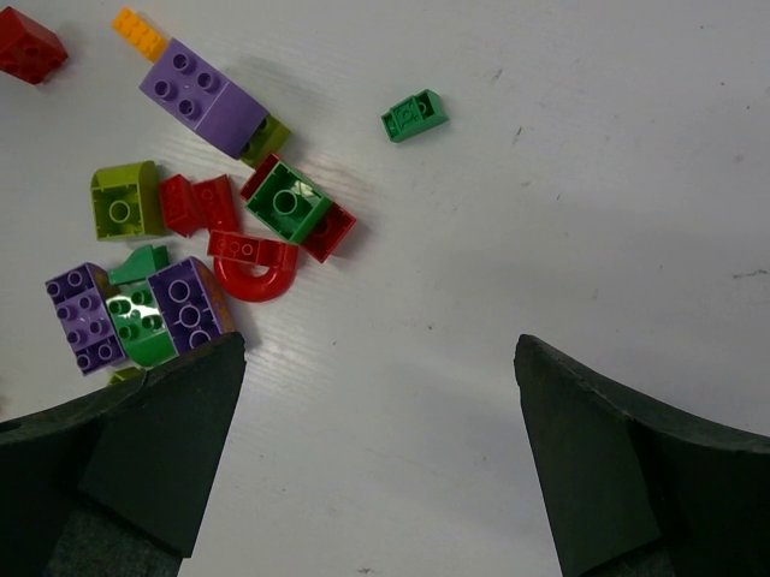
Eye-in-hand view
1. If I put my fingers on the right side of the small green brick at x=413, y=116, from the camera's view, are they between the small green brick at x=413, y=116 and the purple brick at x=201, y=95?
No
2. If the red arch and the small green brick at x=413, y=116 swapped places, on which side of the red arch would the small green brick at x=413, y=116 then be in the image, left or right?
Left
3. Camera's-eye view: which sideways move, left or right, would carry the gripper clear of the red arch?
Right
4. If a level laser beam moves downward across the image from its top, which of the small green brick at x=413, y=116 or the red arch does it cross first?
The small green brick
